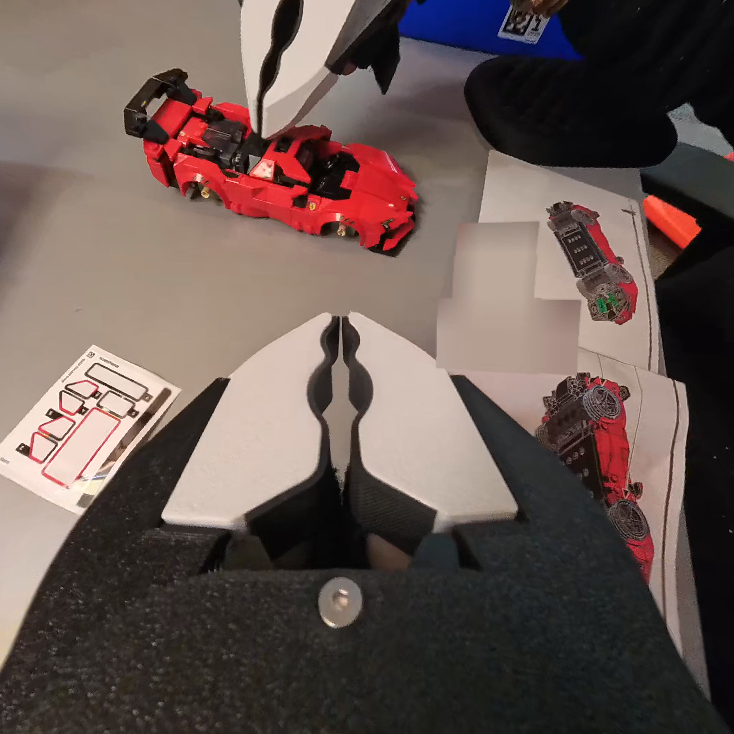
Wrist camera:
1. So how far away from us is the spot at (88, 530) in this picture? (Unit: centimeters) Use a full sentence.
In this image, the depth of the spot at (88, 530) is roughly 6.2 cm.
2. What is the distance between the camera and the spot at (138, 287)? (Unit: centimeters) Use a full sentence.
The range from the camera to the spot at (138, 287) is 19.9 cm.
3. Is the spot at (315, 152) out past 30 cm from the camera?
No.
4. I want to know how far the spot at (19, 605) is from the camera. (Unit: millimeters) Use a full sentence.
Seen from the camera, the spot at (19, 605) lies at a depth of 141 mm.
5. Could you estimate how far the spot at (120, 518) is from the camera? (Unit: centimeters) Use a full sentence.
The z-distance from the camera to the spot at (120, 518) is 6.4 cm.
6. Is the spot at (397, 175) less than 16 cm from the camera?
No.
